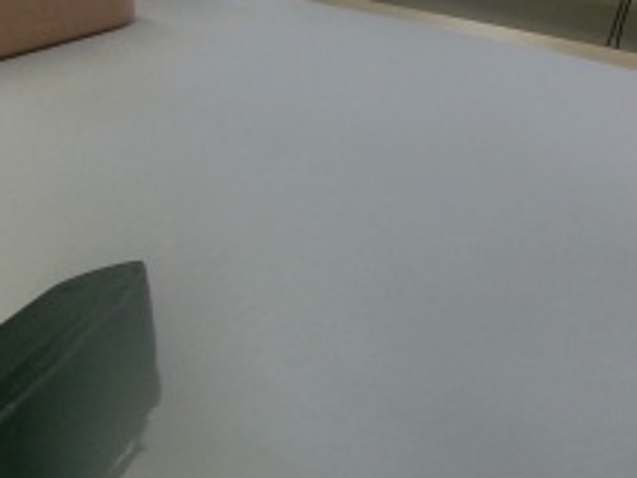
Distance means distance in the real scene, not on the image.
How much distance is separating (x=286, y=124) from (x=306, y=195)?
76 mm

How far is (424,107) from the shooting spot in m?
0.367

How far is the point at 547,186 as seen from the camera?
287 millimetres

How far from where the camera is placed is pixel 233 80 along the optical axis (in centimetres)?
41.1

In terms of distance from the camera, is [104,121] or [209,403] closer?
[209,403]

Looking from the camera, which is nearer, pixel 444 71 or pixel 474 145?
pixel 474 145

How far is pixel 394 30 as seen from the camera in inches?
19.37

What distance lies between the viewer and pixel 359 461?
0.173m

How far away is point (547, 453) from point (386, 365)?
5.6cm

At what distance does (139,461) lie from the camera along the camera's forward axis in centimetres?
17.9

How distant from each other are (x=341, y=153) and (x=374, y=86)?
0.095 m

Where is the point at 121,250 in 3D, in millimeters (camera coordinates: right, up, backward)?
(-76, -5, -263)

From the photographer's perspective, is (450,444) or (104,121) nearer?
(450,444)

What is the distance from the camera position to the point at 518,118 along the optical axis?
0.349m

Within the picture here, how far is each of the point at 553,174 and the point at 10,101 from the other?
0.309 metres

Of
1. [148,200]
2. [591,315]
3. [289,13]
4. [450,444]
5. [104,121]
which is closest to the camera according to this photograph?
[450,444]

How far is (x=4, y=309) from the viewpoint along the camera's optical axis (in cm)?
23.6

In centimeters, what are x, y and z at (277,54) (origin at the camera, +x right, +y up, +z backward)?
(-2.7, 12.9, -45.1)

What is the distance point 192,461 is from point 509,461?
3.38 inches

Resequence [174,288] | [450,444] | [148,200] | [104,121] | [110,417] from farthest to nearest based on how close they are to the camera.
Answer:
1. [104,121]
2. [148,200]
3. [174,288]
4. [450,444]
5. [110,417]

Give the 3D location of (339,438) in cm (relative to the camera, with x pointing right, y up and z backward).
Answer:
(0.6, -5.6, -18.0)

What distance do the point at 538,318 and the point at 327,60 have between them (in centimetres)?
27.7

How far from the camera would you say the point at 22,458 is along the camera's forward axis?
6.9 centimetres
